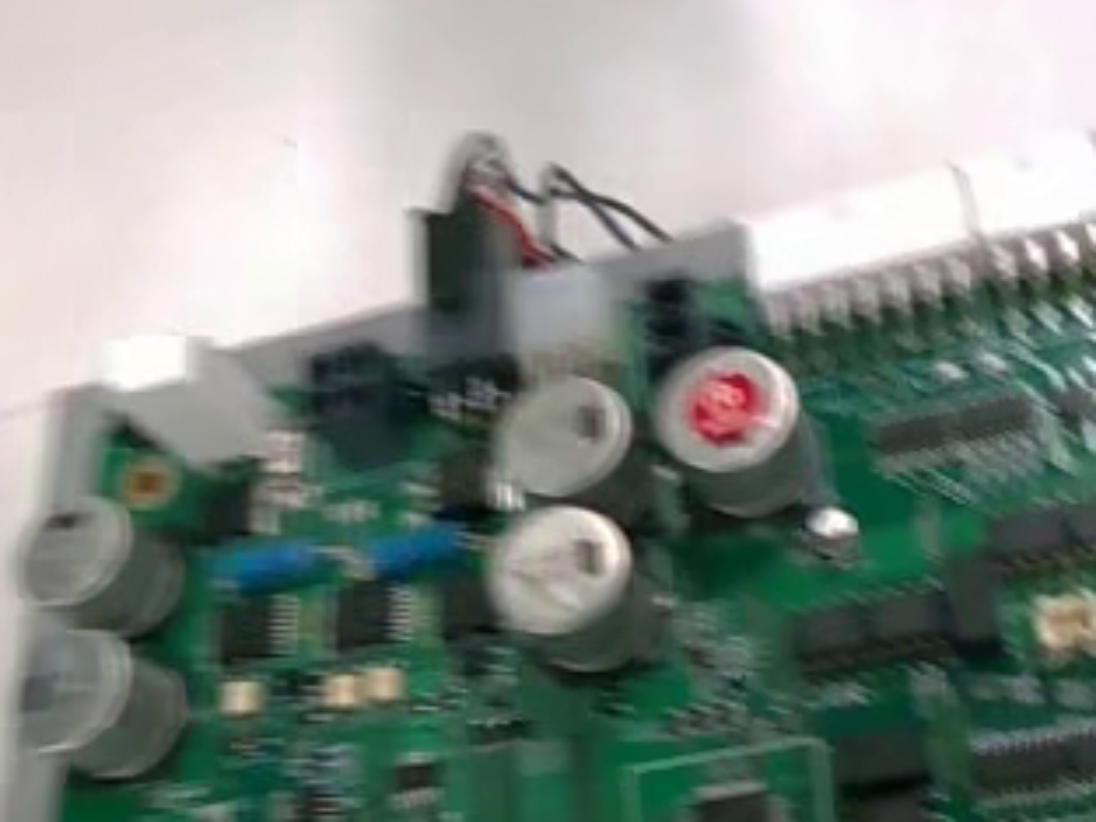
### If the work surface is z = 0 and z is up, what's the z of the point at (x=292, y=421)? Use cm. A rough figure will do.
15 cm

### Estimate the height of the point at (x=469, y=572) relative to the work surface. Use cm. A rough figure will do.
15 cm

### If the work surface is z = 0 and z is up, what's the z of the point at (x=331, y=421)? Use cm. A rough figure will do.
16 cm

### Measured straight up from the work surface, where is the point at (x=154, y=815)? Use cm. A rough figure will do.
14 cm

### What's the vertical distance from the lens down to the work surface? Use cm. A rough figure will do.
31 cm

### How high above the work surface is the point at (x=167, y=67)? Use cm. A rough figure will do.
0 cm

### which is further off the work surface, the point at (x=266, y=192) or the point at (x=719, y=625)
The point at (x=719, y=625)

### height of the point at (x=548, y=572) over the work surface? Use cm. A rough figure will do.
16 cm

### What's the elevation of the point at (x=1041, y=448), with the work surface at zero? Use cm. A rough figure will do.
15 cm

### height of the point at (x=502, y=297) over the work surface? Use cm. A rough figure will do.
16 cm

